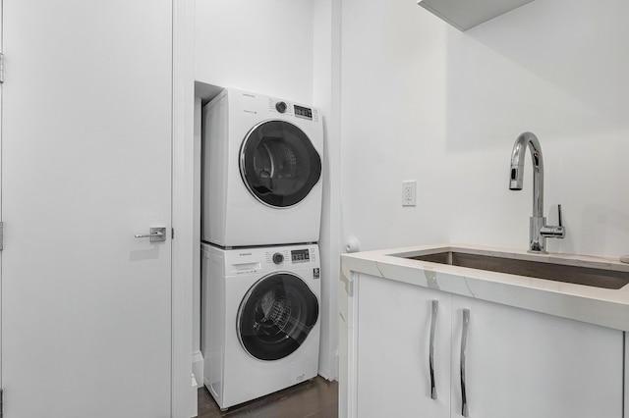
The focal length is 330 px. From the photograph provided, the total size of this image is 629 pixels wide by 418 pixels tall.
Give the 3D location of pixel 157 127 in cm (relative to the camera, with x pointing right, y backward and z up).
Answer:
(-81, -170, 42)

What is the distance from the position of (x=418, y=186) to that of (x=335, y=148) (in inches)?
27.5

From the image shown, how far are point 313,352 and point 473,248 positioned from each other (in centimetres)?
125

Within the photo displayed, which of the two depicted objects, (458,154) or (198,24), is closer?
(458,154)

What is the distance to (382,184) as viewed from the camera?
77.2 inches

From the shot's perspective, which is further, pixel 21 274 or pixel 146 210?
pixel 146 210

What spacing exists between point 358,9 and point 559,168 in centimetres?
159

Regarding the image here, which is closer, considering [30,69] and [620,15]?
[620,15]

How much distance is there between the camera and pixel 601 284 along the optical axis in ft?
3.47

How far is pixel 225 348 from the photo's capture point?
5.83 ft

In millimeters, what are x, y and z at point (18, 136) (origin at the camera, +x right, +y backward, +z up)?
(-1235, -1373, 301)

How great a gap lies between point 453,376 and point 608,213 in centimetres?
84

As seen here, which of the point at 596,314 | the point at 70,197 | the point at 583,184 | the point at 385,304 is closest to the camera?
the point at 596,314

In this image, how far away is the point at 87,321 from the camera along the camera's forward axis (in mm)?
1520

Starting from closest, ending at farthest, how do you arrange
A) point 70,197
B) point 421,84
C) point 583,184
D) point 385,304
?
point 385,304 < point 583,184 < point 70,197 < point 421,84

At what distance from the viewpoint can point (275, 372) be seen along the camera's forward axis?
6.40 ft

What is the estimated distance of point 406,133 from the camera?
182 cm

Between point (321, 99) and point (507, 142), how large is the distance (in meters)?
1.26

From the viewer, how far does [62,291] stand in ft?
4.81

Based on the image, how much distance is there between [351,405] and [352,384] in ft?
0.26

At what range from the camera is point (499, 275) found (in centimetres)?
83

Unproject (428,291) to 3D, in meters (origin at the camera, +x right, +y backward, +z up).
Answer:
(0.31, -0.91, -0.23)

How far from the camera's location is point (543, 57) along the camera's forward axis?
1.30m
